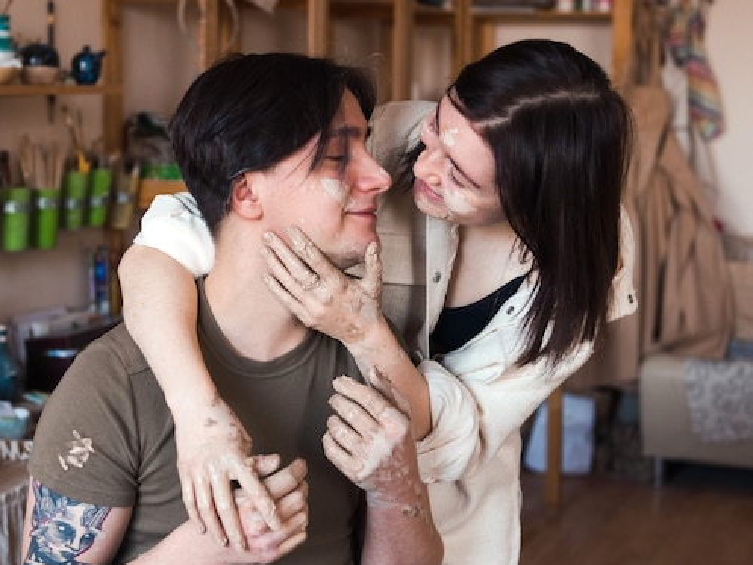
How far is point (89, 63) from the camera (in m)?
3.139
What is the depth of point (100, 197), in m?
3.330
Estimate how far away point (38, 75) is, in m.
2.980
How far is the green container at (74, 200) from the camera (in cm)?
324.2
